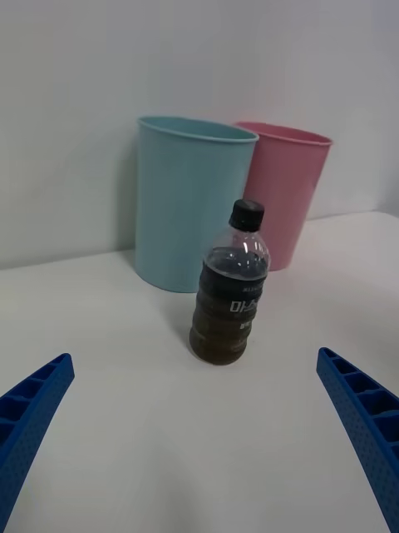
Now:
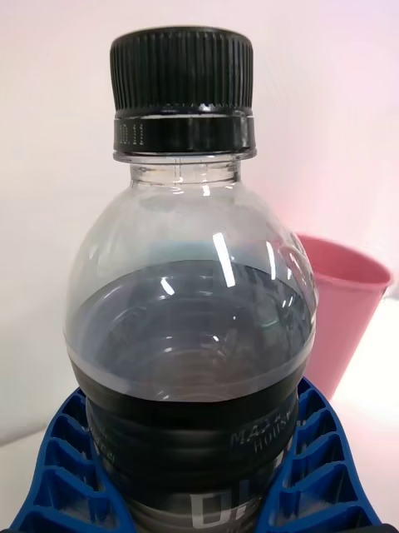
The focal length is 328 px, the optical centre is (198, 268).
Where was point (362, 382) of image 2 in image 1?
[332, 250]
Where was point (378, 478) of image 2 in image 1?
[323, 294]
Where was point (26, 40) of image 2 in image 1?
out of view
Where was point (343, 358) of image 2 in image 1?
[297, 201]
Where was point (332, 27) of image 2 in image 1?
out of view
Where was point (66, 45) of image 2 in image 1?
out of view
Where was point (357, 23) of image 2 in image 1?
out of view
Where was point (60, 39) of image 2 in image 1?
out of view
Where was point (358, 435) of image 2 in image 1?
[316, 274]
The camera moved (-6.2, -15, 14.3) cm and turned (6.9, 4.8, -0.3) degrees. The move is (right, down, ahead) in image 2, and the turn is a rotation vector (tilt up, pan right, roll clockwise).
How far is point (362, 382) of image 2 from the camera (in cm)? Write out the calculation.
Same point in image 1: (332, 250)
Lens distortion: small
With the camera's turn undone = (332, 250) rotated by (-6.9, -4.8, 0.3) degrees = (301, 290)
Shift in y = 290 - 382 = -92 px
Pixels from centre = 290 - 268 = 22 px
Depth = (focal length × move down - pixels from centre × move ahead) / shift = (328 × (-15) - 22 × 14.3) / (-92) = (-4920 - 314.6) / (-92) = -5234.6 / (-92) = 56.9 cm
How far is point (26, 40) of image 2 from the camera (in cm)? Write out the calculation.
Same point in image 1: out of view, so can't triangulate
Depth by eye ≈ 22.5 cm
